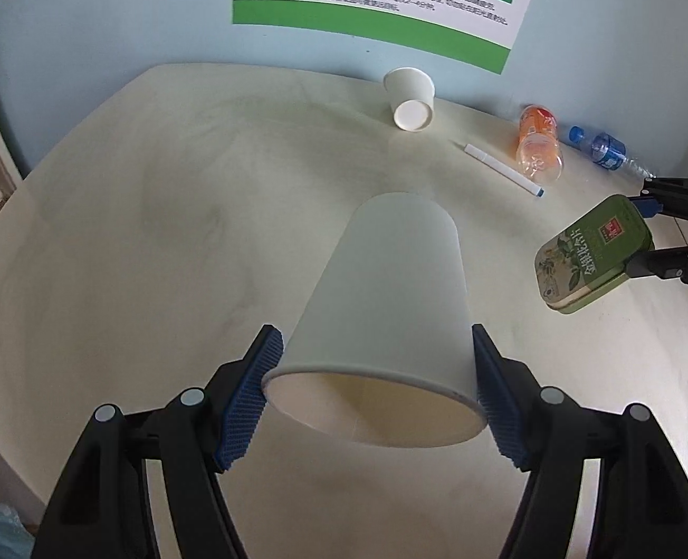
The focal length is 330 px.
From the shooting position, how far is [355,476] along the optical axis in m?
0.183

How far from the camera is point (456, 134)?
41.3 cm

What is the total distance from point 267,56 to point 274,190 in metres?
0.367

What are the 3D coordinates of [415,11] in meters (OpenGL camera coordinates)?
(0.101, 0.414, -0.368)

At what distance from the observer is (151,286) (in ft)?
0.789

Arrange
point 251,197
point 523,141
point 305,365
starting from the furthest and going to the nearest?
point 523,141
point 251,197
point 305,365

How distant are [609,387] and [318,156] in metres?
0.395

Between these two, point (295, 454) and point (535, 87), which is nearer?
point (295, 454)

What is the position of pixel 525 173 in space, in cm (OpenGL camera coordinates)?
(24.7, 14.3, -37.7)

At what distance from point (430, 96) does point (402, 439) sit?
1.353 feet

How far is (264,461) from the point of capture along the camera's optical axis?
0.183 m

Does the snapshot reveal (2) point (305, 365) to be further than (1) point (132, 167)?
No

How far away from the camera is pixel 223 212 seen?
0.290 meters

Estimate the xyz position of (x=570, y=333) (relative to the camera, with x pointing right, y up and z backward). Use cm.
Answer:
(21.3, -5.5, -25.2)

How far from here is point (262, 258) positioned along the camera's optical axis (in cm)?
26.7

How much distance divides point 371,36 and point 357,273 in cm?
51.2

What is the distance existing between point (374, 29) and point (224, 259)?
1.433 feet

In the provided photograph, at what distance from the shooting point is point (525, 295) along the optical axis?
271 millimetres

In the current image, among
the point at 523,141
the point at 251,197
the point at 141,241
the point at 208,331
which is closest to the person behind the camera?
the point at 208,331

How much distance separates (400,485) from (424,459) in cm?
2.5

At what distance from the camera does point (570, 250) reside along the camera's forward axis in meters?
0.194

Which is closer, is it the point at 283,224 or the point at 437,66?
the point at 283,224

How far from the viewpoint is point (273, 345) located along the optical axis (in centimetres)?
10.4
